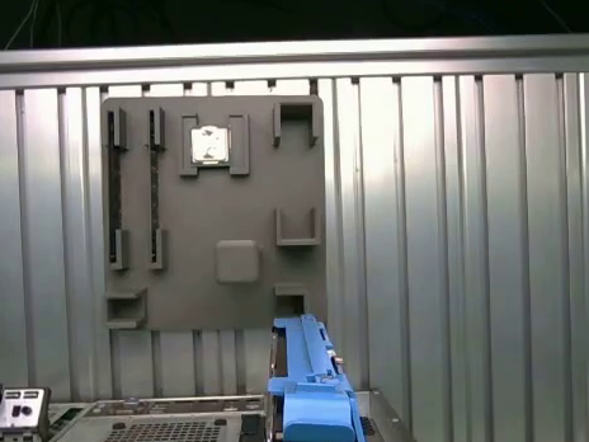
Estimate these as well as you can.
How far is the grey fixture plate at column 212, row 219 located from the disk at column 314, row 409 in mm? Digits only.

352

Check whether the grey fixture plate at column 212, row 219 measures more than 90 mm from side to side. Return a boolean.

true

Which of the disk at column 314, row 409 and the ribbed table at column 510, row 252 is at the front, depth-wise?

disk

